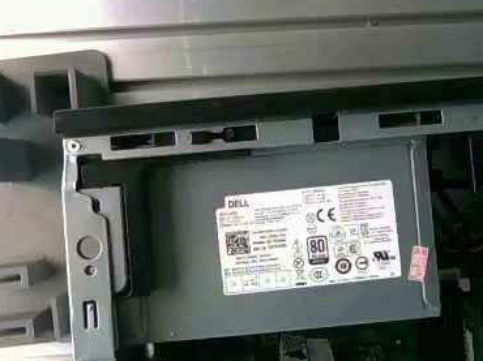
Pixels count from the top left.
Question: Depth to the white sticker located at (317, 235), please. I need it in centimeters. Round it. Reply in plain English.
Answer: The depth of the white sticker located at (317, 235) is 22 cm.

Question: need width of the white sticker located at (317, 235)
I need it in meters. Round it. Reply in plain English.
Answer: Measured across, the white sticker located at (317, 235) comes to 0.04 m.

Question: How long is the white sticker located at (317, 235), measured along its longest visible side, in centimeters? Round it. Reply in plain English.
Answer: Measured along its longest side, the white sticker located at (317, 235) is about 8 cm.

